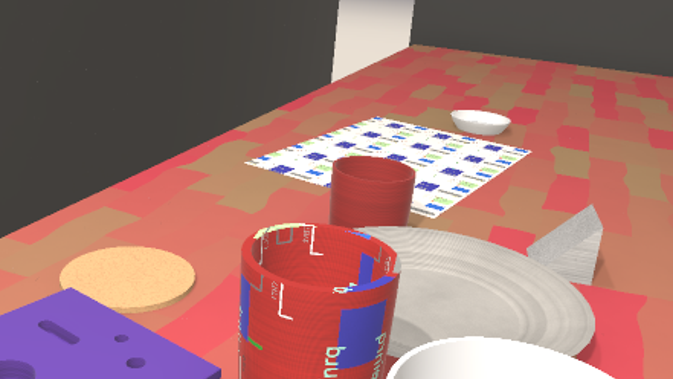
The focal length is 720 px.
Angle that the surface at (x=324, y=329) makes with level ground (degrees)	88 degrees
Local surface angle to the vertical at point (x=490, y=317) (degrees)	90 degrees
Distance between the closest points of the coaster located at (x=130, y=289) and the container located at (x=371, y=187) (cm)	13.3 centimeters
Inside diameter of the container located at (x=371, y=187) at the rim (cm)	6.3 centimeters
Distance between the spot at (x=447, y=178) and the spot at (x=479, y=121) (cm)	26.5 centimeters
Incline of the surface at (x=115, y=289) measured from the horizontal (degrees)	0 degrees
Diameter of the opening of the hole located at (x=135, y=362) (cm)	0.9 centimeters
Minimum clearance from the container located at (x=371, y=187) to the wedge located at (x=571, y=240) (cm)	9.6 centimeters
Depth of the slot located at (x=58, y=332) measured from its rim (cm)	0.7 centimeters
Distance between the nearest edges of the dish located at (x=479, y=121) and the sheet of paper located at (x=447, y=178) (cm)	1.9 centimeters
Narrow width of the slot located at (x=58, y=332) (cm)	0.8 centimeters
